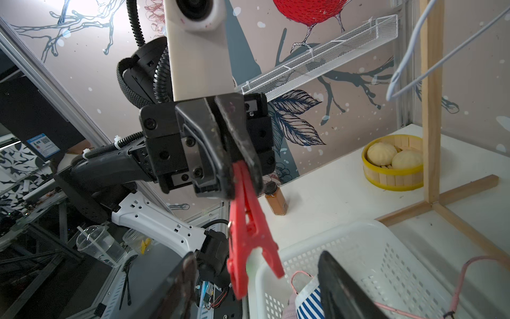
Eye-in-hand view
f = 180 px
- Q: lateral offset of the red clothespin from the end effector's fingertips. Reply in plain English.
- In the left-right direction, the red clothespin is displaced from the claw by 0.1 inches to the left.
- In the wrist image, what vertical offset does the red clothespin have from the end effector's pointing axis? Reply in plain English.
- Viewed through the wrist-mounted camera, the red clothespin is displaced vertically from the gripper's boresight by 1.0 inches up.
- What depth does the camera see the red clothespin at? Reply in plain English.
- The depth of the red clothespin is 3.1 inches.
